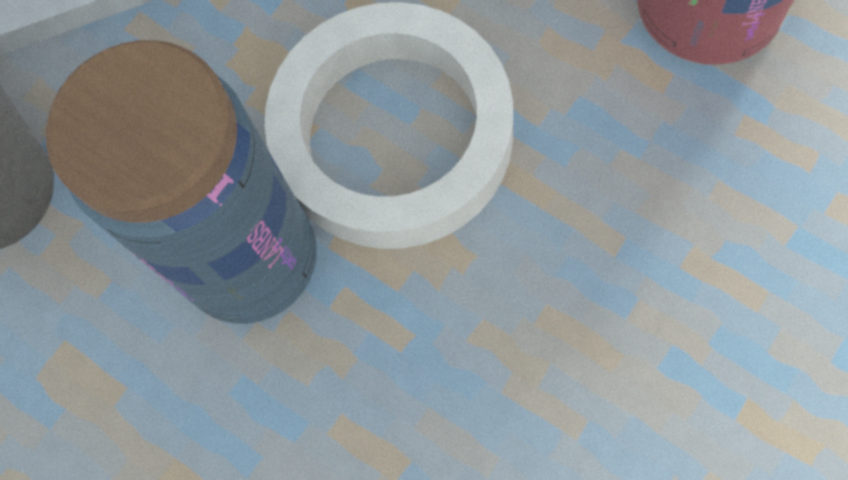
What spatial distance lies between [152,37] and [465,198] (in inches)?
6.93

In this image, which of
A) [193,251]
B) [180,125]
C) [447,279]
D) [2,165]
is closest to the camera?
[180,125]

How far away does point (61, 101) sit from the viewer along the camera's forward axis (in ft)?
1.027

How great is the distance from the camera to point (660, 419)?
1.361 ft

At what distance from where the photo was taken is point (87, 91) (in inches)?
12.34

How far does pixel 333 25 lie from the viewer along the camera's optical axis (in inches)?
17.83

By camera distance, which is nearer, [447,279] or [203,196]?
[203,196]

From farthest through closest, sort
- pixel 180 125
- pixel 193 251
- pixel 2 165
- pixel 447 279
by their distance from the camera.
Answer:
pixel 447 279 → pixel 2 165 → pixel 193 251 → pixel 180 125

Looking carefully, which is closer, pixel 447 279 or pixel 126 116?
pixel 126 116

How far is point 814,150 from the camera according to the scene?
44.4cm

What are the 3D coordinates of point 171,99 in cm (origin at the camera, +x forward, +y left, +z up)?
(31.0, 7.6, 4.2)

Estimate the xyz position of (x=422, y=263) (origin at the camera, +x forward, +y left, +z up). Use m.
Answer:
(0.442, 0.001, -0.010)

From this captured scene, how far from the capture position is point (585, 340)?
42.7 centimetres

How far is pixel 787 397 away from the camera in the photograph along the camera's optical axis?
0.414 metres

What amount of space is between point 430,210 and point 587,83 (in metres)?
0.099

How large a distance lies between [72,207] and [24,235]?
24 millimetres

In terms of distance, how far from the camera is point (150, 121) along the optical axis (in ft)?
1.013

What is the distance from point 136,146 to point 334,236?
0.152m

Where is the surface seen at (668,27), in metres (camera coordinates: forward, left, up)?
(0.442, -0.105, 0.091)

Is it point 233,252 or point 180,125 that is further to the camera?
point 233,252

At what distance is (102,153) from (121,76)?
0.025 meters

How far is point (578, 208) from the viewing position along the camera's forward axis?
1.457 ft

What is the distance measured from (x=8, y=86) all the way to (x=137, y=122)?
0.209 meters
